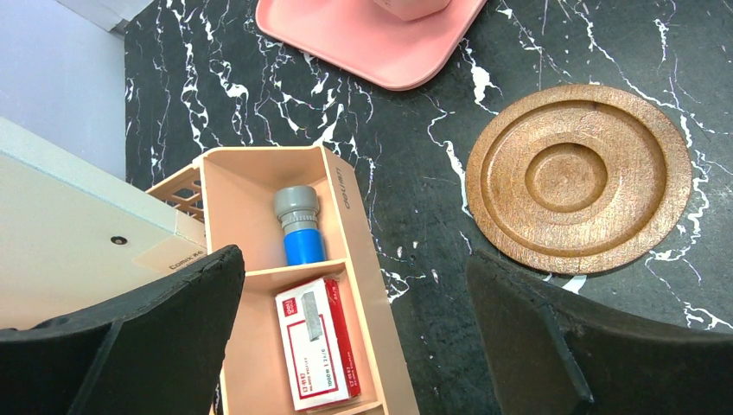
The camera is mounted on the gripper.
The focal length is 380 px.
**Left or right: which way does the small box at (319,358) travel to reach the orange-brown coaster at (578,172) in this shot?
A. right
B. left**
A

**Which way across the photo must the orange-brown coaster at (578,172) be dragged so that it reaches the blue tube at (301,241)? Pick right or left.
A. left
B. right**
A

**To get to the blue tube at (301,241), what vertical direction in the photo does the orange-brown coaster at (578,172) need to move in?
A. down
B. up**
A

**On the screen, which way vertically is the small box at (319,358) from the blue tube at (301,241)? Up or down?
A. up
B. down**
B

